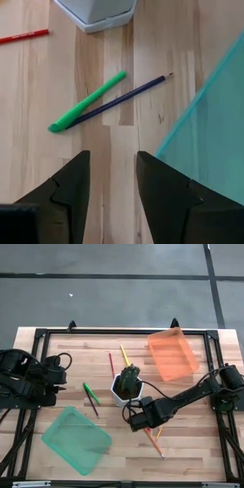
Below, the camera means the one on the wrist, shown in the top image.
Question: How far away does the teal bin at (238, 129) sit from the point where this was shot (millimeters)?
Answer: about 321 mm

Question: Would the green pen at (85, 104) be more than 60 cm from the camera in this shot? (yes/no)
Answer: no

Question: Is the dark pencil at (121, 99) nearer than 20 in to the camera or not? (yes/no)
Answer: yes

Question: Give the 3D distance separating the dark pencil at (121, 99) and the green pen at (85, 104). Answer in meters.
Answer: about 0.052 m

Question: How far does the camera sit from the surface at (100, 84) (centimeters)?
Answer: about 32.1 cm

